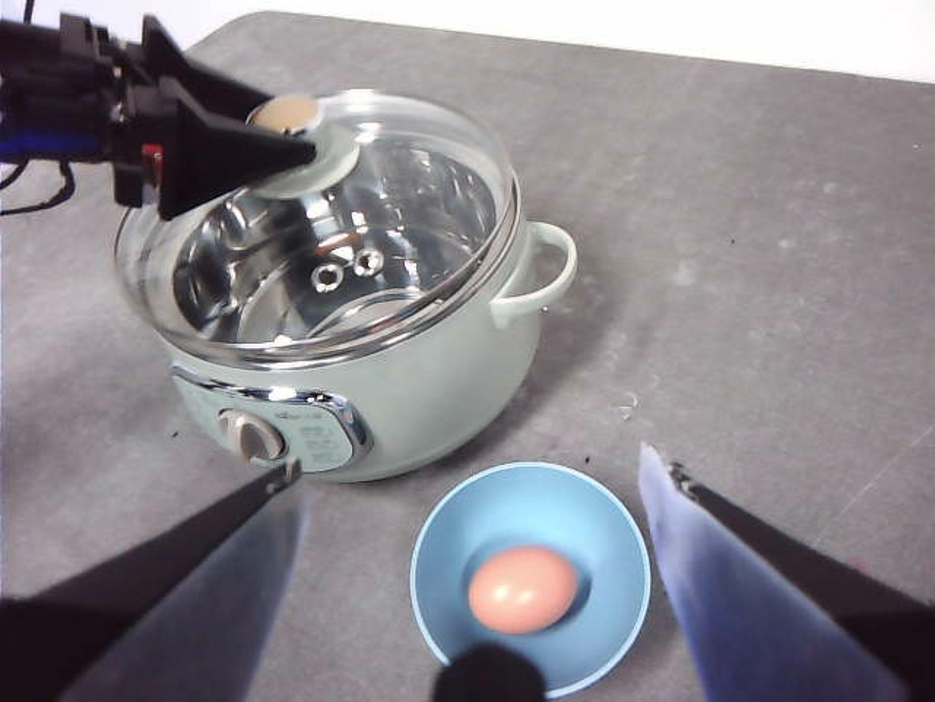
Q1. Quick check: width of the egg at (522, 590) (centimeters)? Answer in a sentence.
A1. For the egg at (522, 590), the width is 5.8 cm.

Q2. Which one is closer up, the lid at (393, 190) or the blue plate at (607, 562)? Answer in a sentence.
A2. Of the lid at (393, 190) and the blue plate at (607, 562), the camera is closer to the blue plate.

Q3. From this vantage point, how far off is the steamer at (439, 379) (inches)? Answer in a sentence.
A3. The steamer at (439, 379) appears at a camera distance of 14.3 in.

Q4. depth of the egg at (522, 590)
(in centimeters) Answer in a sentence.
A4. The camera sees the egg at (522, 590) at a depth of 34.1 cm.

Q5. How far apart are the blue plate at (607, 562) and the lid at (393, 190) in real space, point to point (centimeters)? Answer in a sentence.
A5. Measured in 3D, the distance from the blue plate at (607, 562) to the lid at (393, 190) is 28.5 cm.

